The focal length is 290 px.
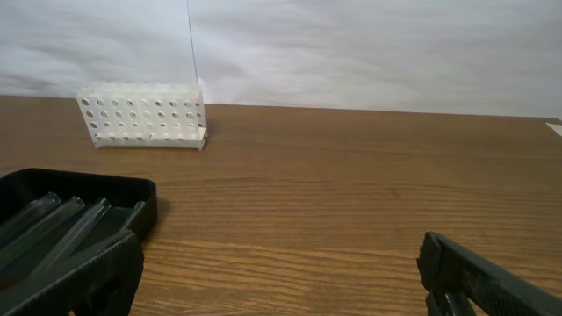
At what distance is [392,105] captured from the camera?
612 millimetres

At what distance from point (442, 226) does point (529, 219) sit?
0.119 m

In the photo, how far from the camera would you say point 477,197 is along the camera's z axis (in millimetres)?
386

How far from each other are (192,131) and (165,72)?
0.226 m

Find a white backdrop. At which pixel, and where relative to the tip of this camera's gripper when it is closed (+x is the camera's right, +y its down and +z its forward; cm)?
(352, 53), offset (14.2, -24.0, 45.7)

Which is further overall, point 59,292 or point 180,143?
point 180,143

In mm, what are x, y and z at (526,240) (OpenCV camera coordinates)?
(281, 91, 325)

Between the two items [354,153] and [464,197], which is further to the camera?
[354,153]

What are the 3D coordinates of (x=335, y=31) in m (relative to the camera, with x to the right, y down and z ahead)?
(0.104, -0.243, 0.537)

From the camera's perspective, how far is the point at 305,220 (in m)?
0.342

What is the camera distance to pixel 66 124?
21.16 inches

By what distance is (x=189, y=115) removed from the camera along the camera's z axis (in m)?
0.440

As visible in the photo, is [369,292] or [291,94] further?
[291,94]

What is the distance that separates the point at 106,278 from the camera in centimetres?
8.0

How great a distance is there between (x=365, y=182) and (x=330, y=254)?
0.474ft

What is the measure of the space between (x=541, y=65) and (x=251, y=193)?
60.9 cm

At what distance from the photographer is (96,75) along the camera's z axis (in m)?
0.613

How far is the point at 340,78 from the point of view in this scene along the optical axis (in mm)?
586
